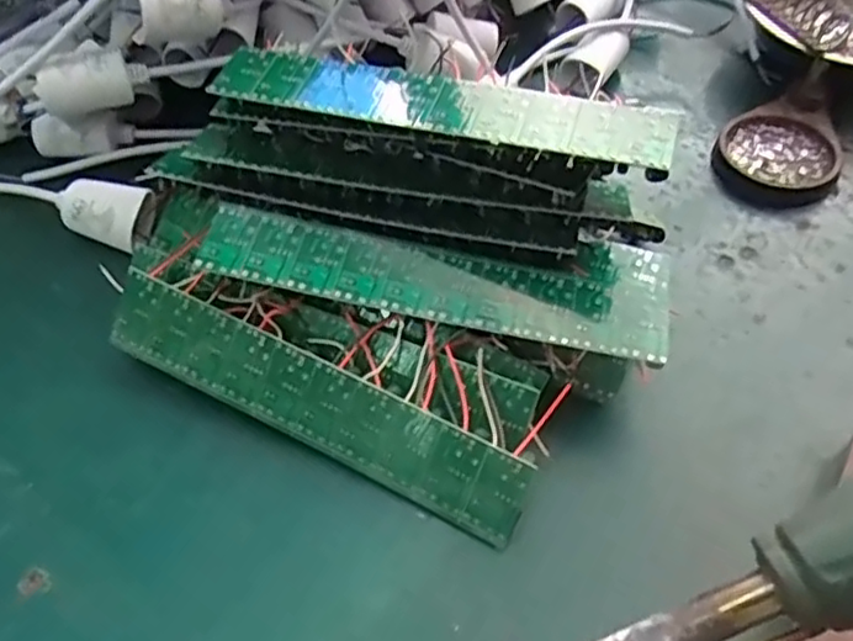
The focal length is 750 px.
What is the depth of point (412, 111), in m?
0.323
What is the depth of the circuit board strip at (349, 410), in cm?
32.6
